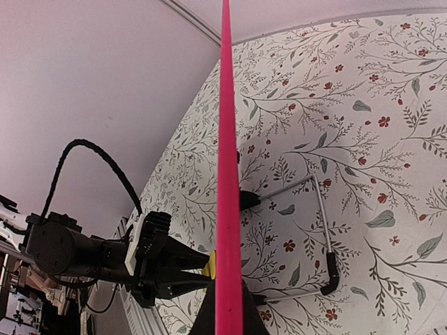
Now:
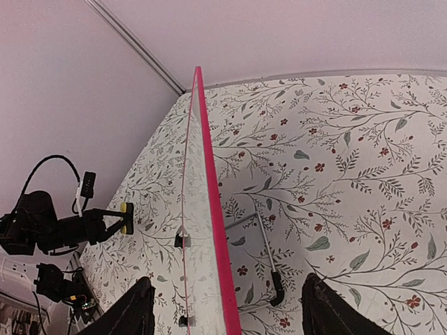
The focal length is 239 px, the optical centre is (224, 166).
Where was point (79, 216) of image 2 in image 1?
moved
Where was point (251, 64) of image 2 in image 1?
[297, 8]
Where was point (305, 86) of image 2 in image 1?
[361, 28]
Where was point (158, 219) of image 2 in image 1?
[201, 182]
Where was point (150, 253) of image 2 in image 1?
[192, 220]
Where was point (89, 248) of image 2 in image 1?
[135, 214]
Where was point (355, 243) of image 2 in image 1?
[425, 222]
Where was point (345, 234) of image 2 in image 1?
[414, 210]
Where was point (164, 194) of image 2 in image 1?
[209, 154]
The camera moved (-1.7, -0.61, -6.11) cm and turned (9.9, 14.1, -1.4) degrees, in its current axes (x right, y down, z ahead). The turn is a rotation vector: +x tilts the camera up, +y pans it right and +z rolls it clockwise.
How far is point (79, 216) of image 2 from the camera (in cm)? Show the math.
Same point in image 1: it moved, so can't triangulate
Depth by eye ≈ 40.1 cm
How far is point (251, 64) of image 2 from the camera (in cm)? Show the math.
Same point in image 1: (297, 8)
Lens distortion: too large to triangulate
Depth by eye ≈ 60.1 cm
